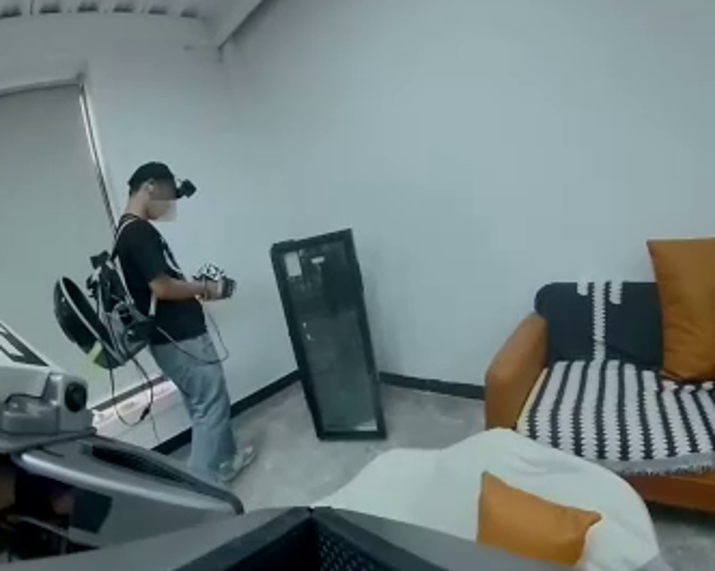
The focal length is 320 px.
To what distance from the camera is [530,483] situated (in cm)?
52.5

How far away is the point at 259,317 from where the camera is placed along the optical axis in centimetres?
230.6

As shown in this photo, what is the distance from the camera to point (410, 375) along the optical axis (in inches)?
78.86

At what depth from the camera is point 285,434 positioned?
175.1 cm

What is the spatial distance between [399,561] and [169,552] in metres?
0.055

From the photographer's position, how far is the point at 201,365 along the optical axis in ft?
4.259

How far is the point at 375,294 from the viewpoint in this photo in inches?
79.60

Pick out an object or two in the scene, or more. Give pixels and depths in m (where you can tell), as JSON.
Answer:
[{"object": "person", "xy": [169, 328], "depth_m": 1.217}, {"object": "orange sofa", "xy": [707, 416]}, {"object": "dark panel", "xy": [330, 328], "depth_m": 1.517}]

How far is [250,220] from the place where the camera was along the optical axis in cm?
230.2

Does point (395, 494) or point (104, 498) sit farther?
point (395, 494)

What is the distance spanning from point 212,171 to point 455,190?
158.1 cm

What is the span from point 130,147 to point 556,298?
244.5cm

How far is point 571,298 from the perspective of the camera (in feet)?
4.208

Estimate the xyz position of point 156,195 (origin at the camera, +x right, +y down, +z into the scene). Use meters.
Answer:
(-0.880, -0.436, 1.300)

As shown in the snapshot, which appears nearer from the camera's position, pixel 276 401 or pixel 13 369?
pixel 13 369

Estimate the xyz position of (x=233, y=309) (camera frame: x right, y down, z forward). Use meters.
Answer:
(-0.857, 0.148, 2.156)

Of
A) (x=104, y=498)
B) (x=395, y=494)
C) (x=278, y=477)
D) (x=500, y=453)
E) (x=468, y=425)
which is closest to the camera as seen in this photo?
(x=104, y=498)

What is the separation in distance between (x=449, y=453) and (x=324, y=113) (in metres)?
1.921
